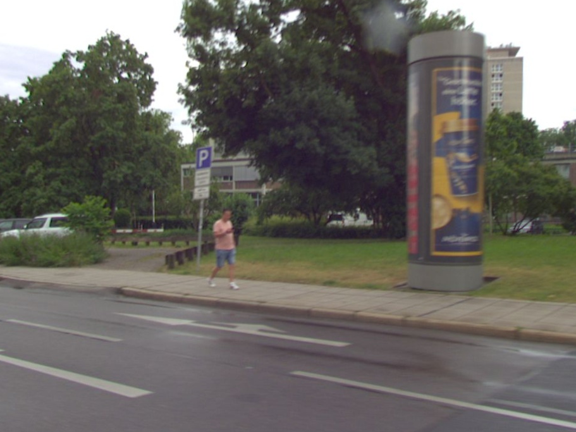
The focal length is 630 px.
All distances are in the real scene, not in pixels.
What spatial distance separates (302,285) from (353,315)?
10.3 feet

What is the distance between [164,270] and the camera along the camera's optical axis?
17.0 m

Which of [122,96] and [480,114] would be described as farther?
[122,96]

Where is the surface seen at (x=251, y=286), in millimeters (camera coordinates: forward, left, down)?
(13361, 783, 1459)

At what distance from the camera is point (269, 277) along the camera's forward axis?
14.5 meters

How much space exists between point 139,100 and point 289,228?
27.8 m

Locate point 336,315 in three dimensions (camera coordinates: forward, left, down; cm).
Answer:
(1032, -76, 157)

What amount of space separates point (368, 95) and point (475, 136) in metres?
16.6

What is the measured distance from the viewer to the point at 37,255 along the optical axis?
19.9m

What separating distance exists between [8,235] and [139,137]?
1499 inches

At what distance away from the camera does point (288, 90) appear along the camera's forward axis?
2373 cm

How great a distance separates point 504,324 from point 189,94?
1869 cm

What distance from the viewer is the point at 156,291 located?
1310cm

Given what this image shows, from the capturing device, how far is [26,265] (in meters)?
20.3

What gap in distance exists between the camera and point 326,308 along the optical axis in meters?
10.5

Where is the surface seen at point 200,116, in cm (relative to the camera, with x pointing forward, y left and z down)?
(2478, 349, -381)

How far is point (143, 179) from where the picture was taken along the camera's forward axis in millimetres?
55704

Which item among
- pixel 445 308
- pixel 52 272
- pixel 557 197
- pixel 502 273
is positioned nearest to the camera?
pixel 445 308

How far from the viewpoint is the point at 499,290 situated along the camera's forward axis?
1152 cm

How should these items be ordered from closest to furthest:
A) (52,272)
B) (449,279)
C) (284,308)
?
(284,308)
(449,279)
(52,272)

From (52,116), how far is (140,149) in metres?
10.7

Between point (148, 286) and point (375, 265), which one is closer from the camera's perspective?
point (148, 286)
